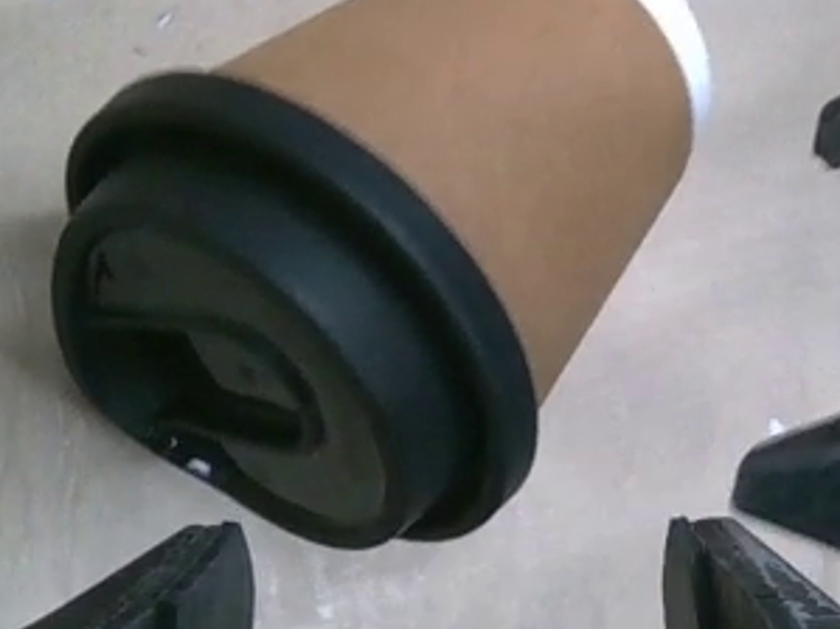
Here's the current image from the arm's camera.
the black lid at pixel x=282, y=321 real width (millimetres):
83
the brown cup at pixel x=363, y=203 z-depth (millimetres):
162
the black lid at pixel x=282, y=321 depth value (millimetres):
165
